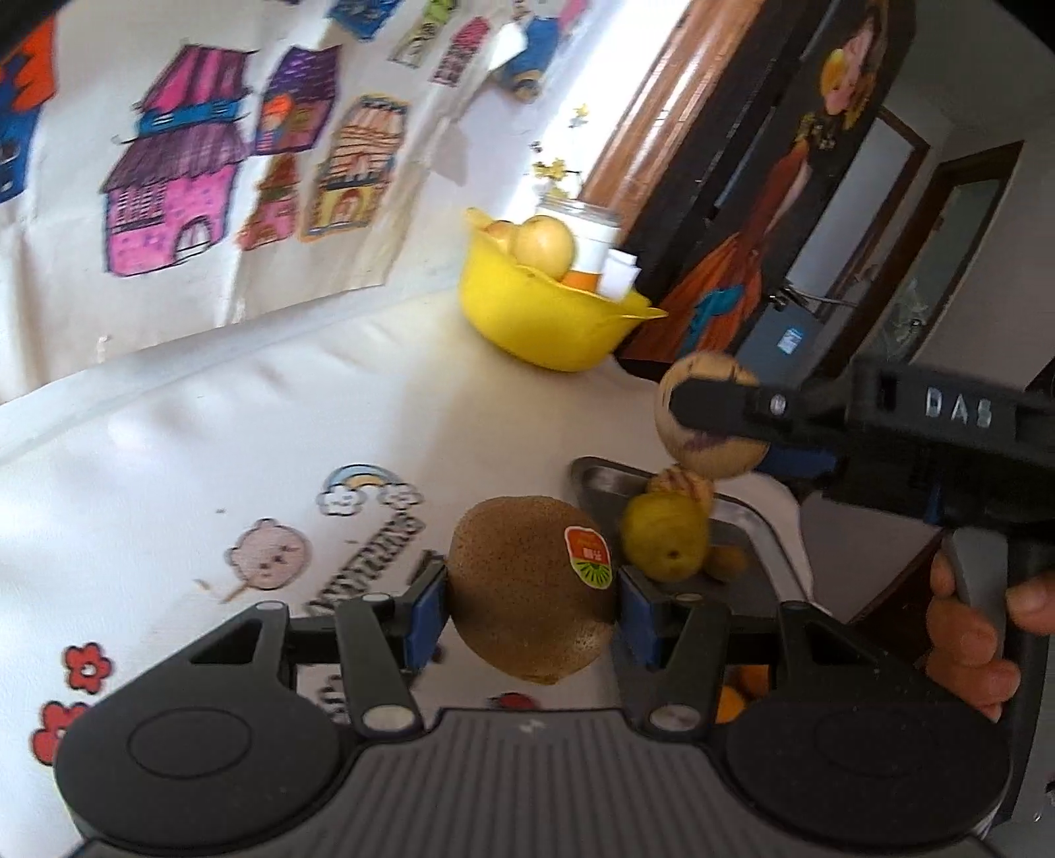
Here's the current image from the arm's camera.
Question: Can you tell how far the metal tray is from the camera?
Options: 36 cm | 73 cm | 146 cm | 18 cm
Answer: 36 cm

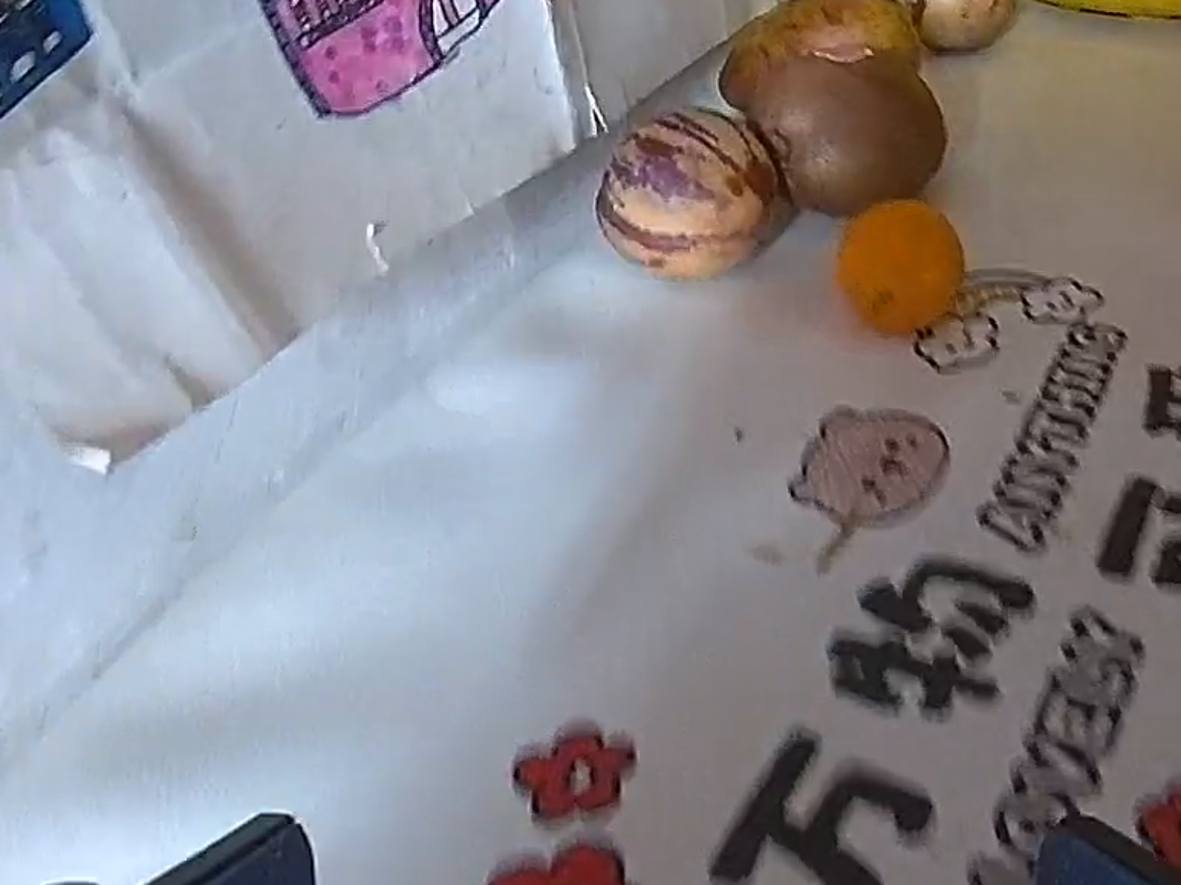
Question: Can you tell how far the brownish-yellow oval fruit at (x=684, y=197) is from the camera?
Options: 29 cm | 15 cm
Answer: 29 cm

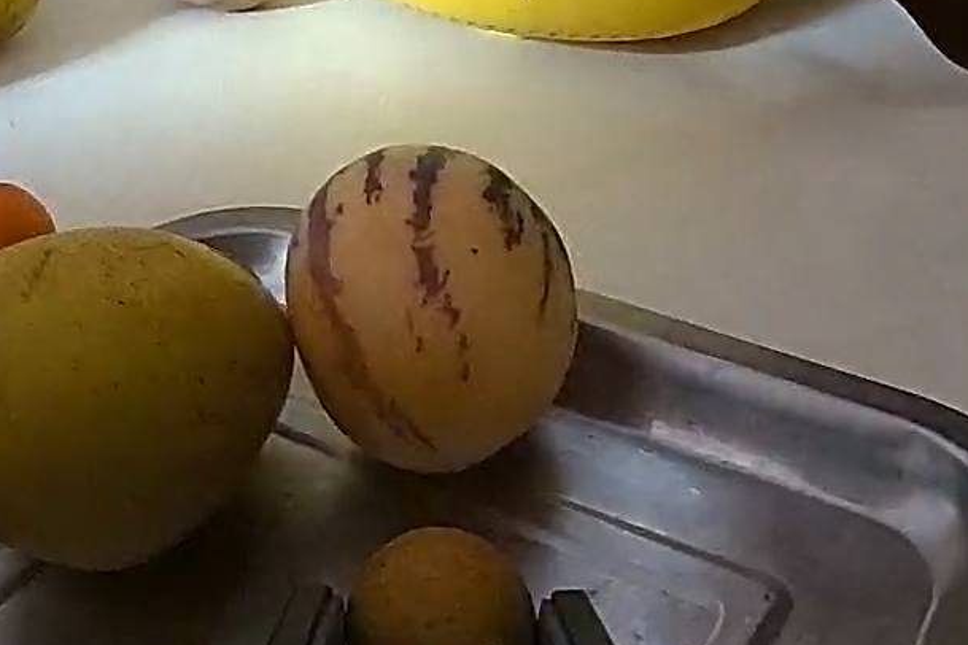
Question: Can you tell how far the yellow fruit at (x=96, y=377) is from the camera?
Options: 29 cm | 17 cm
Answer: 17 cm

